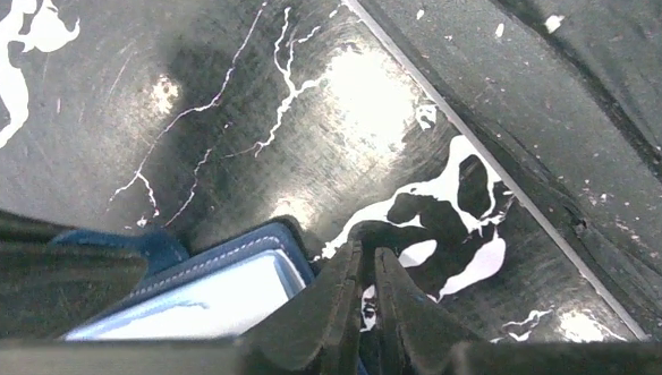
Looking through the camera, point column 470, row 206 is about 14.0 centimeters away.
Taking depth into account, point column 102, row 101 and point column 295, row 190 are 7.2 centimeters apart.
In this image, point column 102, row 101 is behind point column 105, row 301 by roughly 3.0 centimeters.
